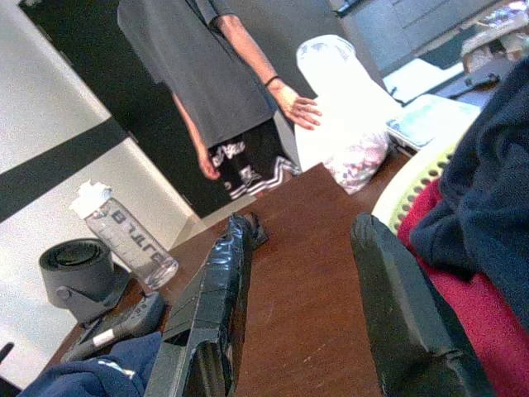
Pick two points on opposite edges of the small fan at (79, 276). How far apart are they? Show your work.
Actual size: about 17.9 cm
Edges: (55, 245), (107, 310)
Apparent size = sqrt((107 - 55)^2 + (310 - 245)^2) = 83 px
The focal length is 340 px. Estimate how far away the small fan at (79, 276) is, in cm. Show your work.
Depth = focal length * actual size / apparent size = 340 * 17.9 / 83 = 73.3 cm
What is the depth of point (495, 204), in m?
0.16
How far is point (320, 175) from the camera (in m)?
0.64
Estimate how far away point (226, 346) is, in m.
0.07
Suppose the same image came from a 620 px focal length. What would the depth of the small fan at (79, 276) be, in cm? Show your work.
Depth = focal length * actual size / apparent size = 620 * 17.9 / 83 = 133.7 cm
